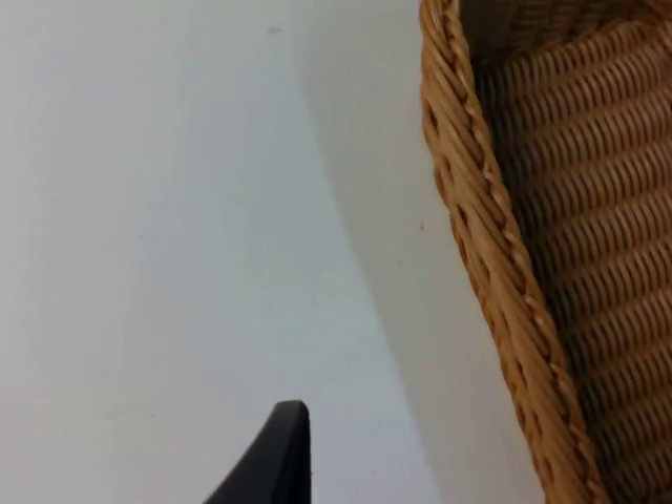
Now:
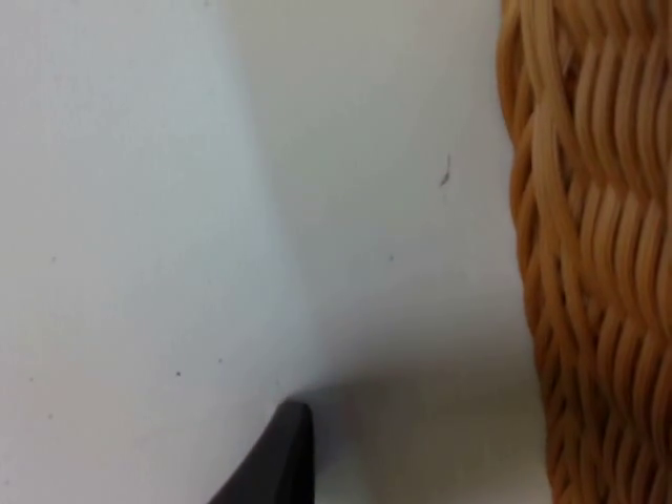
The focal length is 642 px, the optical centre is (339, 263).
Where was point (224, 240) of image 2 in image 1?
[328, 245]
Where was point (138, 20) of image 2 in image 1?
[297, 171]
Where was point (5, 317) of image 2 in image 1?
[255, 266]
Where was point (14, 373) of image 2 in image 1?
[257, 286]
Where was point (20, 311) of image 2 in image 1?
[260, 264]
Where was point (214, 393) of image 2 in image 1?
[326, 305]
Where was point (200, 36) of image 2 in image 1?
[317, 175]
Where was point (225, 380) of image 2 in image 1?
[330, 300]
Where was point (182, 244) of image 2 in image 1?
[312, 245]
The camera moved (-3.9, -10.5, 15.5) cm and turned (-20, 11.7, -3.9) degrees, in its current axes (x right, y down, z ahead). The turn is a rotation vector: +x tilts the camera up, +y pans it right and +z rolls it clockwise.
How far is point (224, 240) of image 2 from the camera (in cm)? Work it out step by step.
Match in image 1: (328, 245)
Lens distortion: small
With the camera's turn undone = (328, 245) rotated by (20, -11.7, 3.9) degrees = (197, -1)
Disparity in y = -1 - 240 = -241 px
Pixels from centre = -1 - 263 = -264 px
Depth = (focal length * move down - pixels from centre * move ahead) / disparity = (642 * (-10.5) - (-264) * 15.5) / (-241) = (-6741 - (-4092)) / (-241) = -2649 / (-241) = 11.0 cm
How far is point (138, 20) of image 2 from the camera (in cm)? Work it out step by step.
Match in image 1: (297, 171)
Lens distortion: small
With the camera's turn undone = (297, 171) rotated by (20, -11.7, 3.9) degrees = (162, -98)
Disparity in y = -98 - 20 = -118 px
Pixels from centre = -98 - 263 = -361 px
Depth = (focal length * move down - pixels from centre * move ahead) / disparity = (642 * (-10.5) - (-361) * 15.5) / (-118) = (-6741 - (-5595.5)) / (-118) = -1145.5 / (-118) = 9.7 cm
